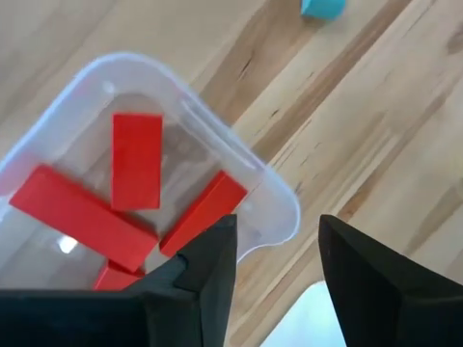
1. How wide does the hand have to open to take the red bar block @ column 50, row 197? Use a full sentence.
A gripper closing on the red bar block @ column 50, row 197 needs an opening of about 0.029 m.
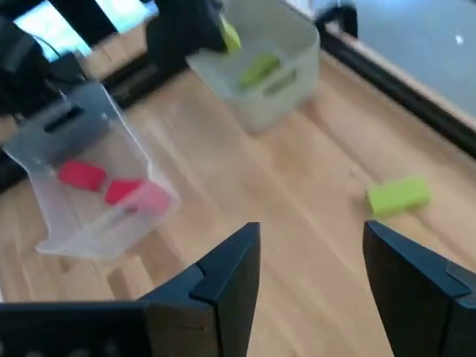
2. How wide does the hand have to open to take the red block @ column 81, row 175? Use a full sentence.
A gripper closing on the red block @ column 81, row 175 needs an opening of about 0.034 m.
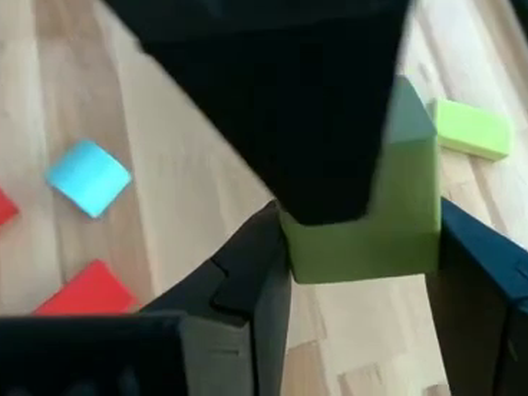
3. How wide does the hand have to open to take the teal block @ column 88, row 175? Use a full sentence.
A gripper closing on the teal block @ column 88, row 175 needs an opening of about 0.034 m.
